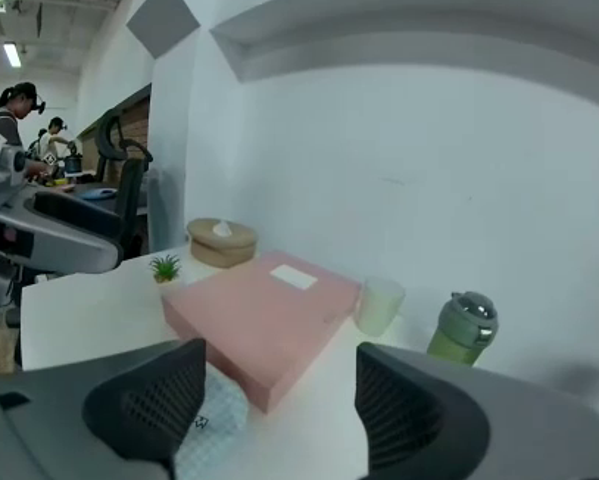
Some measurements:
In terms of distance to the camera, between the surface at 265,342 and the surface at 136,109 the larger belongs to the surface at 136,109.
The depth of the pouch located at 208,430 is 18.0 cm.
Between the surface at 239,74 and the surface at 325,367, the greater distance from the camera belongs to the surface at 239,74.
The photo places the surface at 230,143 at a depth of 75.3 cm.
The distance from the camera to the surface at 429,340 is 40.3 cm.
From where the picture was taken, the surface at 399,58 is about 42.3 cm away.
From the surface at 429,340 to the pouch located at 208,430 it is 42.3 cm.
